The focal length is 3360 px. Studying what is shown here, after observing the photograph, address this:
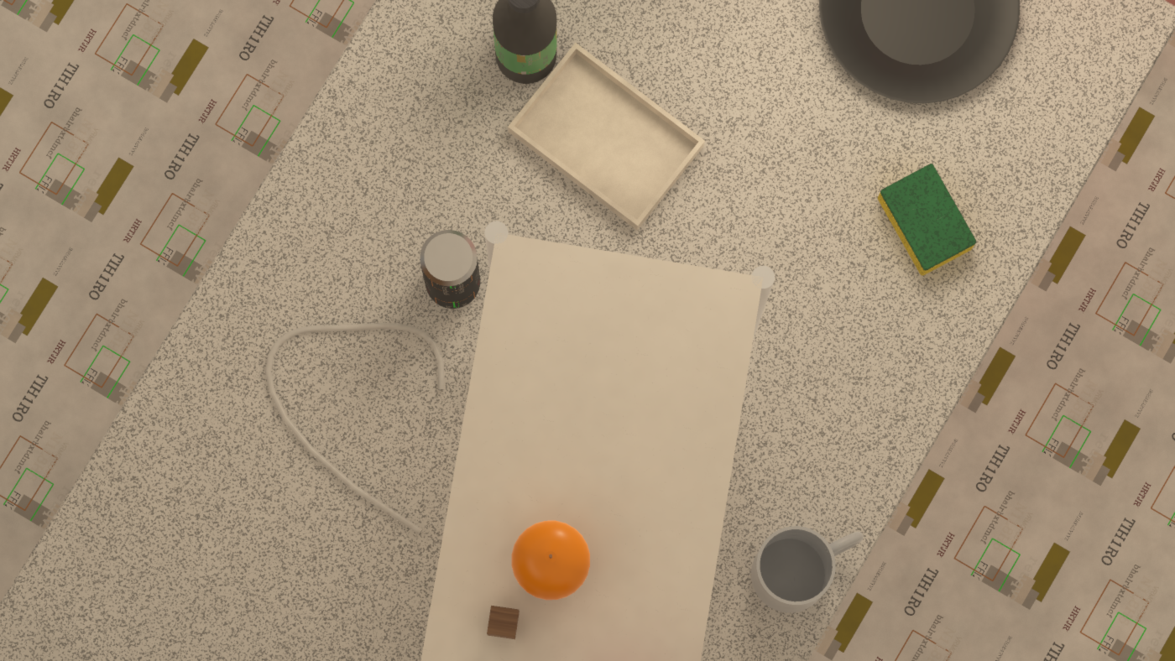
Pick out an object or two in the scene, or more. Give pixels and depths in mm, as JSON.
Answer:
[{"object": "tray", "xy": [606, 136], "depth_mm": 3258}, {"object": "cube", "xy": [503, 621], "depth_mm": 2641}]

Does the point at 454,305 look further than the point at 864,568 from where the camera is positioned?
No

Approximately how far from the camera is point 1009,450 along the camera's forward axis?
396.4cm

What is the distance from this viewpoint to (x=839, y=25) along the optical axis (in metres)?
3.267

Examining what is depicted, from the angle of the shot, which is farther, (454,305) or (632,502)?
(454,305)

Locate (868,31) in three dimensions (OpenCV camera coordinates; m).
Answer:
(0.273, -0.291, 3.276)

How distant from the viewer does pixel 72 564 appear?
10.468 ft

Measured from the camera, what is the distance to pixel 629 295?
2.706 m

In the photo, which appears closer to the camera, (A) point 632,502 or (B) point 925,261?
(A) point 632,502

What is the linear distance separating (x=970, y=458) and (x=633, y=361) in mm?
1337

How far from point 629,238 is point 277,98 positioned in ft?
2.960

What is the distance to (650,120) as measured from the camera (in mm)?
3261

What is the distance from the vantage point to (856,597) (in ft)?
12.910

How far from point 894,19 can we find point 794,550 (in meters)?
0.529

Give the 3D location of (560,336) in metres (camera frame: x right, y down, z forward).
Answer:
(-0.022, 0.005, 2.701)

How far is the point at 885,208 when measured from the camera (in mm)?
3239

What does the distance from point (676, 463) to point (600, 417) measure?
7.1cm

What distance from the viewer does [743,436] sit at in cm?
321.5
